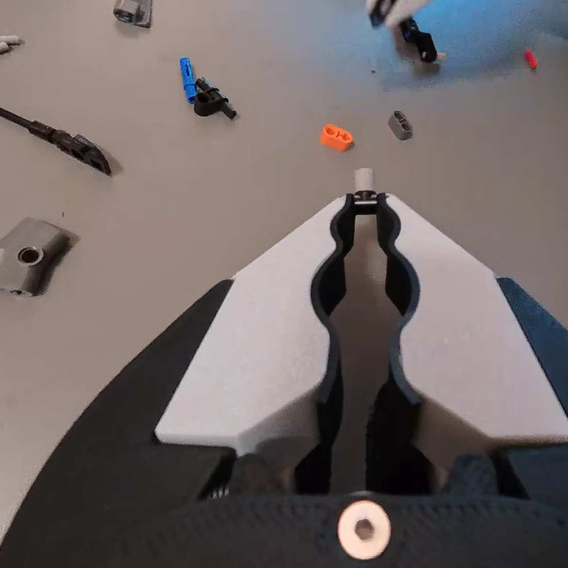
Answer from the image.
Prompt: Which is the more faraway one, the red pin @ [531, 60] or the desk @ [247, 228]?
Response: red pin

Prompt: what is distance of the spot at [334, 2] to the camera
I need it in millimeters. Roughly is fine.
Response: 247

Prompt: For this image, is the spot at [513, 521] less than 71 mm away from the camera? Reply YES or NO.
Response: YES

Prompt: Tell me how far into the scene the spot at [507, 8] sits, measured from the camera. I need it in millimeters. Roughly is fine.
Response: 288

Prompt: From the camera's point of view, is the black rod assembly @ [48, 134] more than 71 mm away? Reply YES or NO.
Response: YES

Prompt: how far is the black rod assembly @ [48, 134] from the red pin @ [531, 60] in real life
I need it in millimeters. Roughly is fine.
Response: 308

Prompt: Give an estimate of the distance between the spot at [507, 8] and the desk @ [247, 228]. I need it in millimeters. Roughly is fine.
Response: 300

